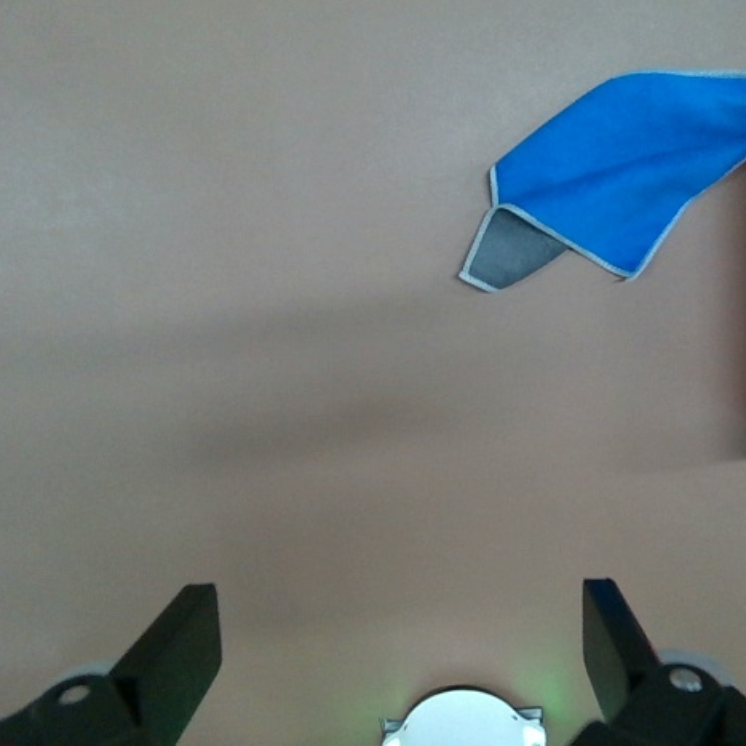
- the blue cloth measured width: 5.7 inches
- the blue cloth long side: 10.4 inches
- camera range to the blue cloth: 21.4 inches
